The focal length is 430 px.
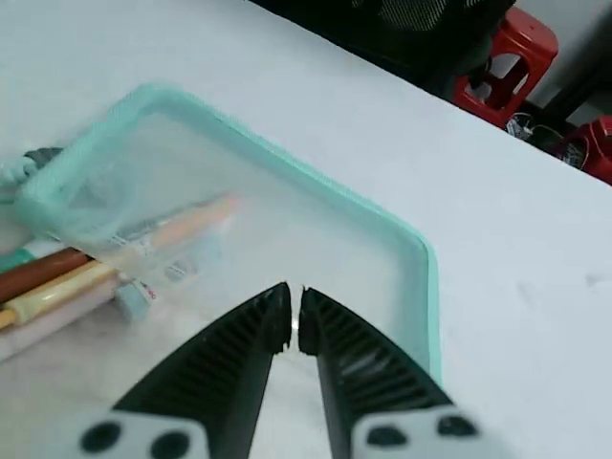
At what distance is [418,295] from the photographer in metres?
0.28

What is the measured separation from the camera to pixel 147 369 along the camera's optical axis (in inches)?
7.92

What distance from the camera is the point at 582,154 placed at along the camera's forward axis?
142.1cm

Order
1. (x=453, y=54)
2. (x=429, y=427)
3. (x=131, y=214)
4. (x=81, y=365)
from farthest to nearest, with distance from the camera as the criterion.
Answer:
(x=453, y=54) → (x=131, y=214) → (x=81, y=365) → (x=429, y=427)

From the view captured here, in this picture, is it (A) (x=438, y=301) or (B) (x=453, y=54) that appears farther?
(B) (x=453, y=54)

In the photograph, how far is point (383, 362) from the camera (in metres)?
0.10

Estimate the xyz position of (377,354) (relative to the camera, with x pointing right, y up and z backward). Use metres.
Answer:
(0.014, -0.029, -0.101)

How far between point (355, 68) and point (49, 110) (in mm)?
267

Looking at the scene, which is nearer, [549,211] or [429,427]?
[429,427]

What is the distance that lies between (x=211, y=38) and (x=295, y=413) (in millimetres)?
299

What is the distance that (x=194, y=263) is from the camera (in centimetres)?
23.8

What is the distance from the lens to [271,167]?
30.3cm

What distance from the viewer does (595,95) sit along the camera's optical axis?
1710 millimetres

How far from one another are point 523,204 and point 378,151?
14.9 cm

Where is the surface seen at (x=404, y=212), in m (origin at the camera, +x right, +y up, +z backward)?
(0.067, 0.013, -0.327)

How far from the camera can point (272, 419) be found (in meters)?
0.21

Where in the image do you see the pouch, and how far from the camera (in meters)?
(316, 220), 0.291 meters

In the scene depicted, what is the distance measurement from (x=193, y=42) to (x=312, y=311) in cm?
30.4
